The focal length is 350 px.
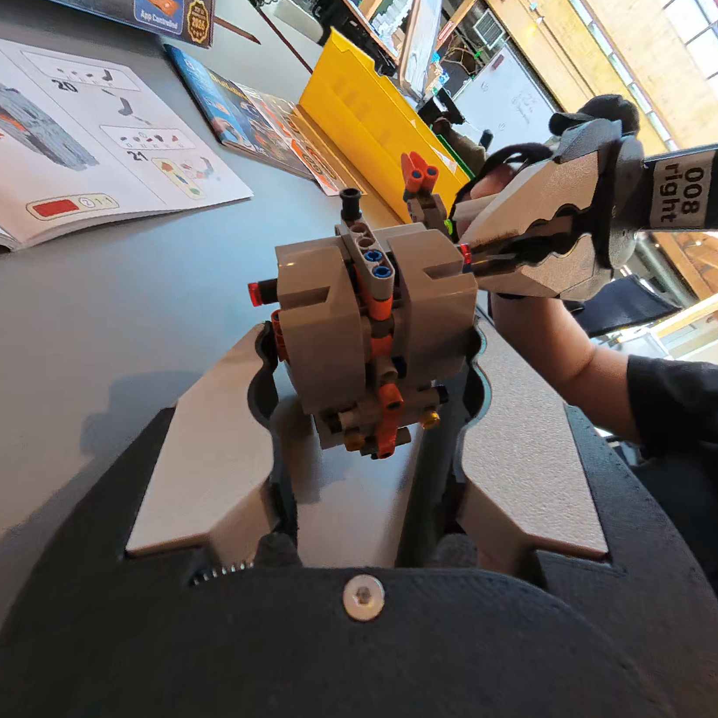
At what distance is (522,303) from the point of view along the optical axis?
0.350 metres

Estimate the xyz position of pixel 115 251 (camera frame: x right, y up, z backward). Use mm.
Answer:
(-121, 55, -181)

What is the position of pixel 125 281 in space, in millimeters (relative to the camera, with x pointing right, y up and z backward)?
(-112, 38, -175)

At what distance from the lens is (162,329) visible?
0.175 m

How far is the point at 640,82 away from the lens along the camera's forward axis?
4.551 metres

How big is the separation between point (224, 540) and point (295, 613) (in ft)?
0.073

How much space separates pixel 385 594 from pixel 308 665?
0.013m

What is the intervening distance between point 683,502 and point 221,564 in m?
0.385

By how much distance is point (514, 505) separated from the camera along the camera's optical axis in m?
0.065

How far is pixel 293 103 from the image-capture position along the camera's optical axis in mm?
508

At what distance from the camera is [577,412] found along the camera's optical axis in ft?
0.278

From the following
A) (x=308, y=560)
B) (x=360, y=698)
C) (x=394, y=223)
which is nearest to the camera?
(x=360, y=698)

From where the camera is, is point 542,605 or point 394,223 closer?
point 542,605

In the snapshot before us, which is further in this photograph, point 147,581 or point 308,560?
point 308,560

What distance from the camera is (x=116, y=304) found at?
16.6cm

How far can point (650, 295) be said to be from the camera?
3.683 ft

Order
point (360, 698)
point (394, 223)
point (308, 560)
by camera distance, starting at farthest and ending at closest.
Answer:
1. point (394, 223)
2. point (308, 560)
3. point (360, 698)

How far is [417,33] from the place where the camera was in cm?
110.8

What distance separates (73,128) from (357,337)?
8.56 inches

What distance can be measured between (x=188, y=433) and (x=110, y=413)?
3.14 inches

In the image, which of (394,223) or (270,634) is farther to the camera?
(394,223)

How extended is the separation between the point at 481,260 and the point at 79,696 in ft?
0.512

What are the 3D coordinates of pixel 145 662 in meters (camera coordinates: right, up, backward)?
(-0.027, -0.038, -0.047)
